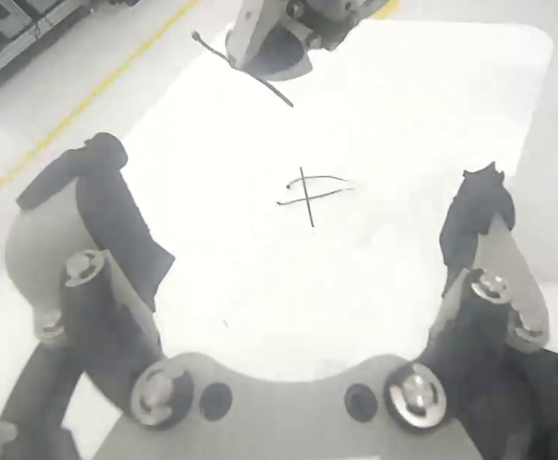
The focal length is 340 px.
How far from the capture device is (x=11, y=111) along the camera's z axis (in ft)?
7.50

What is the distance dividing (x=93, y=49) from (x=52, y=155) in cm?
101.7

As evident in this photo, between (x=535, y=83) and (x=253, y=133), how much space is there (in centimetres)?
36.5

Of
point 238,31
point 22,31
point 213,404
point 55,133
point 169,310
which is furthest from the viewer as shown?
point 22,31

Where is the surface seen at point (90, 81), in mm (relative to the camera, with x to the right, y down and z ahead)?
(-1236, -995, 2118)

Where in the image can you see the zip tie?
(275, 90)

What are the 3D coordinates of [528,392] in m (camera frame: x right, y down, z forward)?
(0.054, 0.033, 0.079)

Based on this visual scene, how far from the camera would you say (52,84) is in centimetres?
227.1

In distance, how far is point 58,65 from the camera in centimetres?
237.9

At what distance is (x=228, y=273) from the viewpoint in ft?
1.35

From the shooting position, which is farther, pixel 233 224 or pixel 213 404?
pixel 233 224

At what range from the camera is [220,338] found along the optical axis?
384 millimetres

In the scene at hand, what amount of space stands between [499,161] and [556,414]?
1.127ft

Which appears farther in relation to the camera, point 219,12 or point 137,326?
point 219,12

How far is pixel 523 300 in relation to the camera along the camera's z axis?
3.30 inches

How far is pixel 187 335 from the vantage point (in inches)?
15.74

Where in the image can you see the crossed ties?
(307, 199)

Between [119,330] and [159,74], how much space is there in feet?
7.11

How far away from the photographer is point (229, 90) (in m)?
0.56
